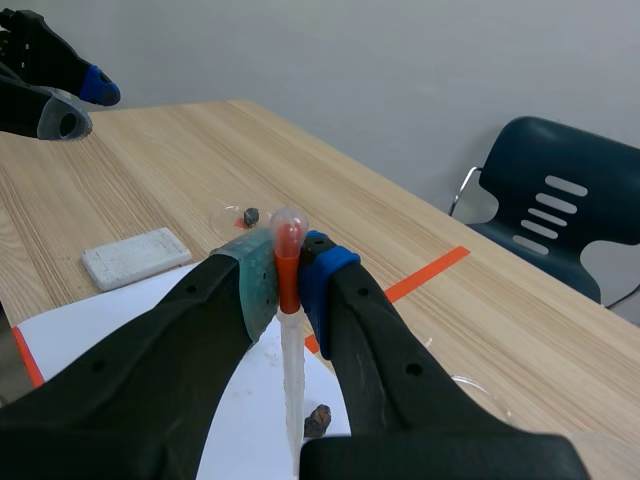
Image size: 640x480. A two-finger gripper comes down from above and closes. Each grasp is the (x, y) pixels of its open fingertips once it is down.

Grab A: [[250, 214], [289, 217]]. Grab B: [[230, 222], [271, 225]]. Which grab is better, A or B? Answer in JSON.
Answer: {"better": "B", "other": "slips"}

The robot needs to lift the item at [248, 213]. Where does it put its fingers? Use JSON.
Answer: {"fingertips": [[236, 222], [265, 222]]}

